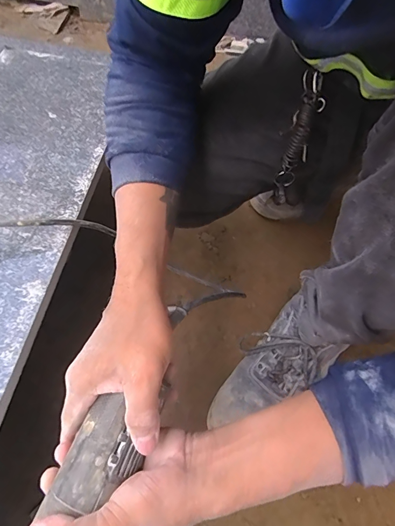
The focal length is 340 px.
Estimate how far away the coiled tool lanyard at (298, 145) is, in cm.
41.3
